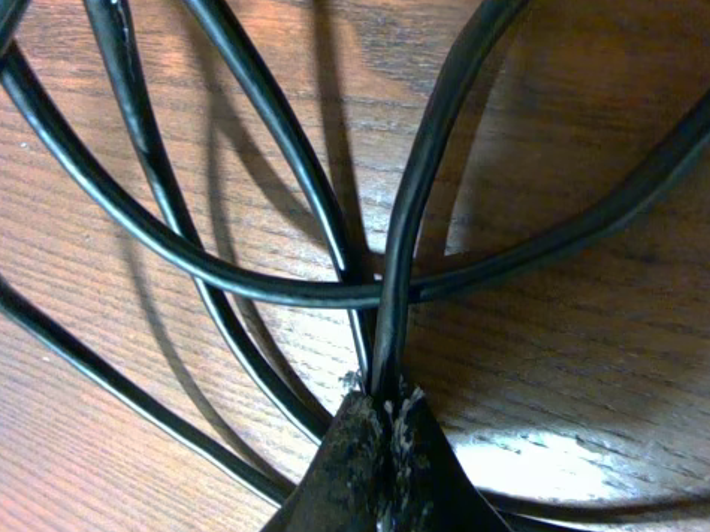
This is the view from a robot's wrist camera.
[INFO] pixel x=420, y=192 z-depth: 0.072 metres.
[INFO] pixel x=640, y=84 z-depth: 0.060 metres.
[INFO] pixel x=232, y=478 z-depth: 0.127 metres.
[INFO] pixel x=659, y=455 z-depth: 0.077 metres.
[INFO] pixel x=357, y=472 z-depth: 0.067 metres.
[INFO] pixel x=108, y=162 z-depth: 0.105 metres.
